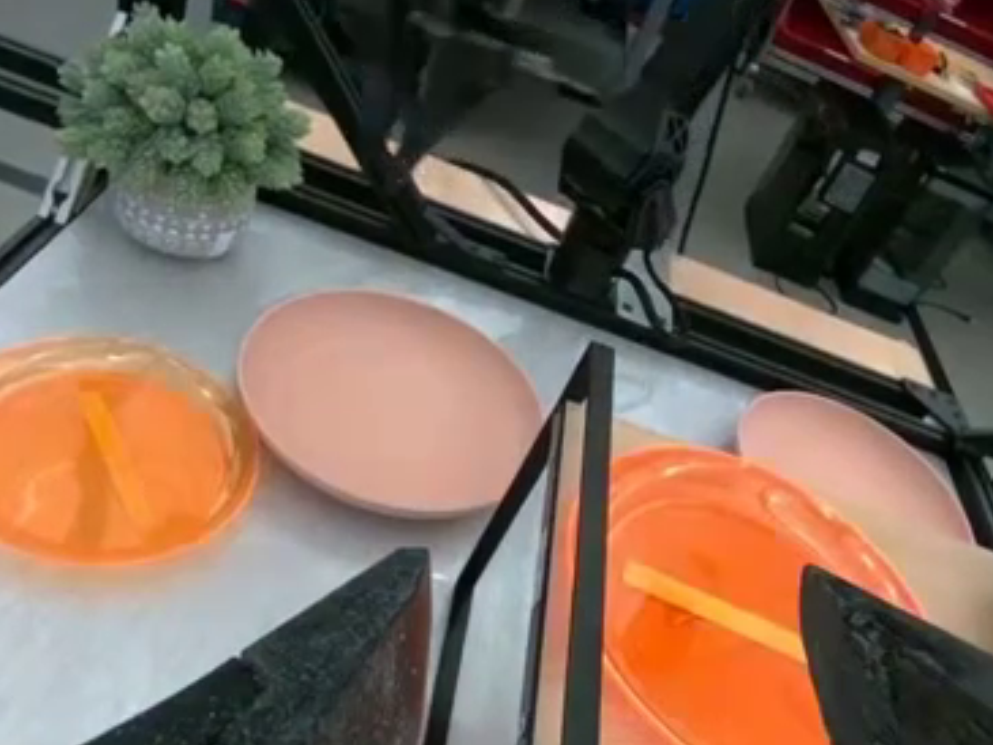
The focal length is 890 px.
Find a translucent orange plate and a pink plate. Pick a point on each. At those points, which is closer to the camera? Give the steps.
Translucent orange plate: pixel (88, 439), depth: about 45.3 cm
Pink plate: pixel (806, 436), depth: about 68.5 cm
Depths: 45.3 < 68.5
Closer: translucent orange plate
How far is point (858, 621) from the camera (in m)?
0.089
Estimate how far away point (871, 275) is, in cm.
291.9
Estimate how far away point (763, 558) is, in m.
0.349
